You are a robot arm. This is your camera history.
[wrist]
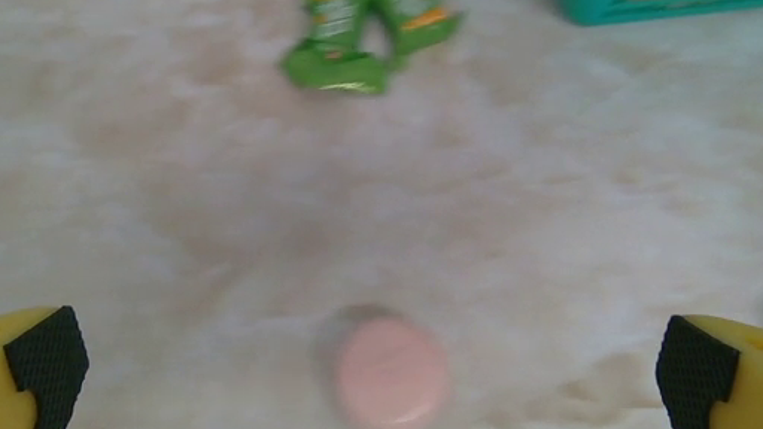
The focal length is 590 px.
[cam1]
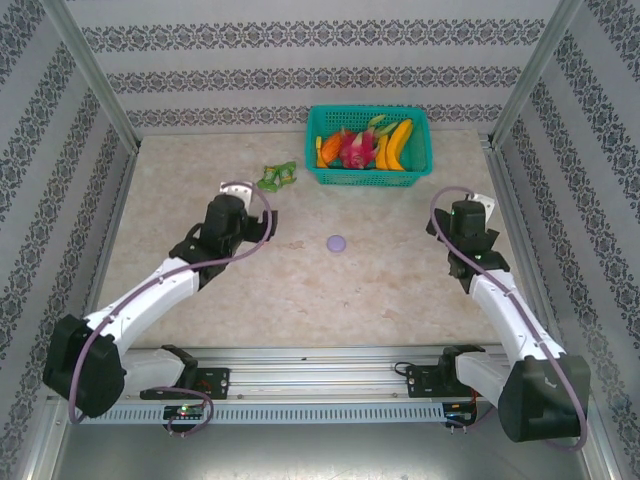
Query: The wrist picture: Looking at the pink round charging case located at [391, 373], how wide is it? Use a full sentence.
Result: Width-wise, the pink round charging case located at [391, 373] comes in at 4.7 centimeters.
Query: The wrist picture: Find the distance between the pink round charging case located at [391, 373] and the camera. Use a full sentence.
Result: Seen from the camera, the pink round charging case located at [391, 373] lies at a depth of 24.4 centimeters.
